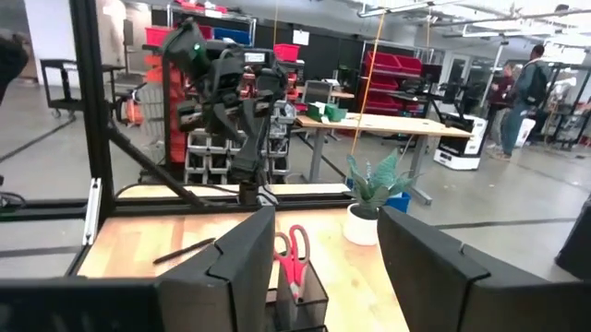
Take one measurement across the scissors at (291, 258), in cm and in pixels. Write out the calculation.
True size ≈ 11.0 cm
Opposite edges: (291, 226), (291, 292)
Size in the image = 292 - 226 = 66 px
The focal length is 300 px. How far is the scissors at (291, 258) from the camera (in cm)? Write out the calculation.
Depth = focal length * true size / size in the image = 300 * 11.0 / 66 = 50.0 cm
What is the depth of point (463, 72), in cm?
512.3
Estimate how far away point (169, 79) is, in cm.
248.2
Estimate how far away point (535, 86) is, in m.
4.626
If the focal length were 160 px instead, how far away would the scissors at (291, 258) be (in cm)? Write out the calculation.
Depth = focal length * true size / size in the image = 160 * 11.0 / 66 = 26.7 cm
